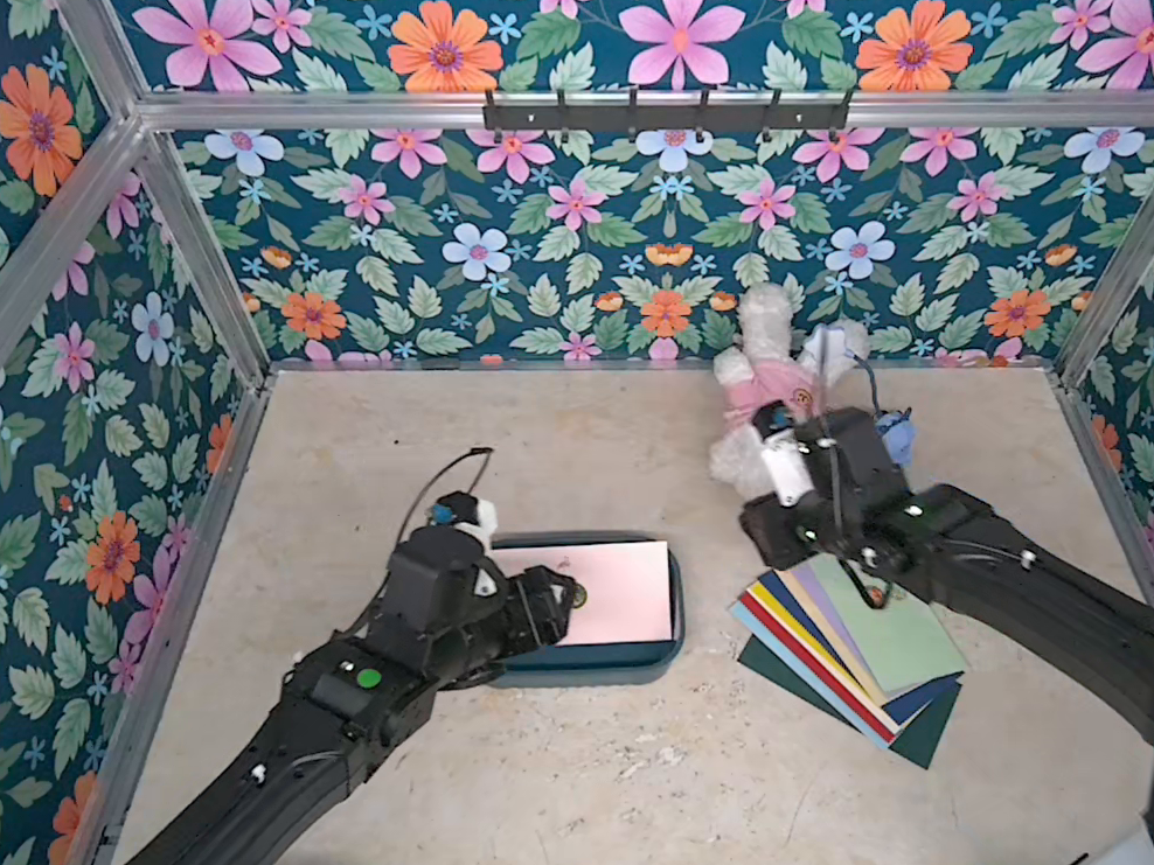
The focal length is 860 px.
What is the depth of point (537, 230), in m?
1.096
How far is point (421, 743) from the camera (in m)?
0.888
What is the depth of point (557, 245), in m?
1.114
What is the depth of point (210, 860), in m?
0.461
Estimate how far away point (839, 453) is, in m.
0.672
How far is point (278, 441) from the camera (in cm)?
115.9
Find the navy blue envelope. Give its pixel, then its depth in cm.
(899, 709), 89.5 cm
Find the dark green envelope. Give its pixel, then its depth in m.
(919, 746), 0.887 m
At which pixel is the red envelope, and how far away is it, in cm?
(753, 605), 97.9 cm
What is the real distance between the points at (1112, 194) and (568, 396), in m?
0.734
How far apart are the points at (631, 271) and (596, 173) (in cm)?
15.4
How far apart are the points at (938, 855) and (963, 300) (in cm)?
71.1
